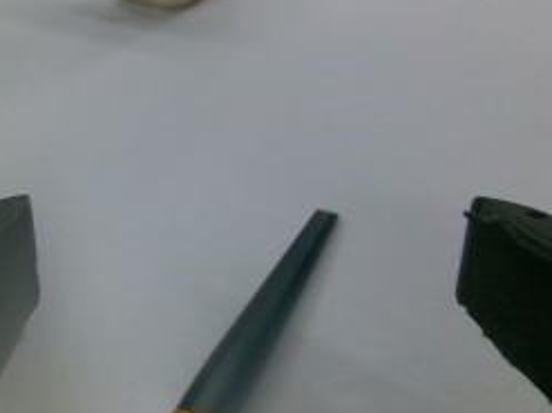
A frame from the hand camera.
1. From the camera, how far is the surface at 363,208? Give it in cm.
20.6 centimetres
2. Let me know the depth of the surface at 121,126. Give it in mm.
256 millimetres
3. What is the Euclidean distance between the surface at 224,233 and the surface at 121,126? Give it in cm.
9.9 centimetres
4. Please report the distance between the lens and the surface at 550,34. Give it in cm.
27.4 centimetres
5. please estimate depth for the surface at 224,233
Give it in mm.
203 millimetres
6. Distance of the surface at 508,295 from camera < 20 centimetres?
yep
